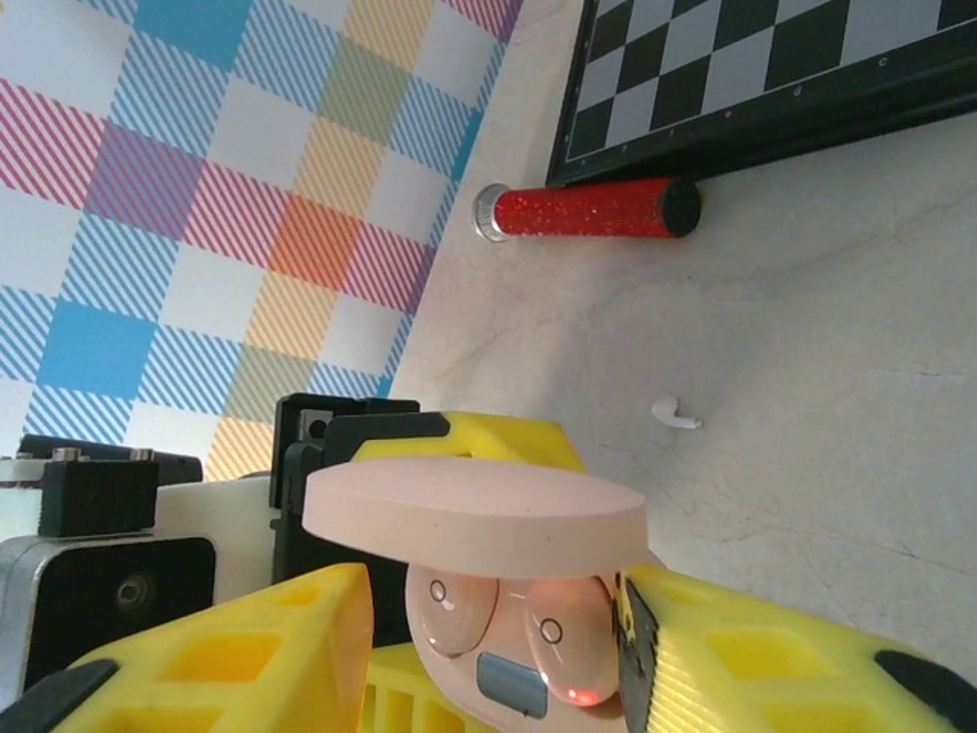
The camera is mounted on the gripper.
If you cropped rows off the bottom of the photo one at a time, which of the white bud or the red tube would disappear first?

The white bud.

Measuring the red tube's sideways offset from the gripper along the camera's left-to-right axis, is it negative or positive?

Positive.

If this photo were printed as a transparency, would the checkerboard at (764,63) appear on the right or left when viewed face-down?

Left.

If fog creeps into the image from the top edge, which of the red tube or the white bud is swallowed first?

The red tube.

